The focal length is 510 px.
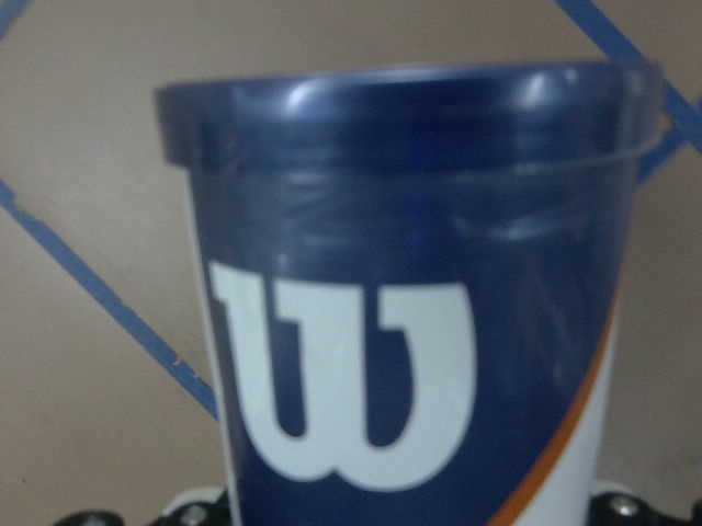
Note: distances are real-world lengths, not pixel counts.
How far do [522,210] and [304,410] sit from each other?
12.4cm

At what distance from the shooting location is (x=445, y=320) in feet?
0.627

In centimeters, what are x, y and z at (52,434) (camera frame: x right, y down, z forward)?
(-15.2, 8.6, 25.6)

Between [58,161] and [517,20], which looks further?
[58,161]

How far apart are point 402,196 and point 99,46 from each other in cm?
15.2

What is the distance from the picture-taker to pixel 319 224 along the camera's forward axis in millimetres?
202

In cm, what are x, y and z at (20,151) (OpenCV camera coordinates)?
(-15.5, -5.3, 23.6)

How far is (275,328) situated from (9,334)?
152 mm

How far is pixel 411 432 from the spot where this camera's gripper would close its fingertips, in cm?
2.2

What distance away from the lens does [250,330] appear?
19.8 centimetres

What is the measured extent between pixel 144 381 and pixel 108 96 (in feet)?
0.440

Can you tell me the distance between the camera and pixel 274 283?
19.9 cm

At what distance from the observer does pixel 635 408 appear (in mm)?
227

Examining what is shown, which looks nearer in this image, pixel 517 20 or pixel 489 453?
pixel 489 453

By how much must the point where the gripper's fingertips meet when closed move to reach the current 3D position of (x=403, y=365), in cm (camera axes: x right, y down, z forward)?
(0.6, -2.1, 2.4)

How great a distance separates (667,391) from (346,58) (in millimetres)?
203

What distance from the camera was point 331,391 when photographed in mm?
176

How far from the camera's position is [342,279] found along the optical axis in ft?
0.634

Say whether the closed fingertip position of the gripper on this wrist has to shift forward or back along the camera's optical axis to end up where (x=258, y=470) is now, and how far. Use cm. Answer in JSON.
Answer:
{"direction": "back", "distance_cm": 3.1}

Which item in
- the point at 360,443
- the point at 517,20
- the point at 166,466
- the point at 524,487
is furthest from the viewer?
the point at 166,466

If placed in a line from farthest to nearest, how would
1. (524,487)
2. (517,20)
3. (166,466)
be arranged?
(166,466) → (517,20) → (524,487)

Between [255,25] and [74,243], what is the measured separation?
131 millimetres

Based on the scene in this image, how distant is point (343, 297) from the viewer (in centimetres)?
19.0

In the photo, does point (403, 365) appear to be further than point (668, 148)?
No

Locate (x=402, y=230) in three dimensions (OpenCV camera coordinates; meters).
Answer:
(0.019, -0.013, 0.200)

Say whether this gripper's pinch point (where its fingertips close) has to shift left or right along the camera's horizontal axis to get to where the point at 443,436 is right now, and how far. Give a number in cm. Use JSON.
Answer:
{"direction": "right", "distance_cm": 2.0}

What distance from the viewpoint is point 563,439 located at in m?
0.206
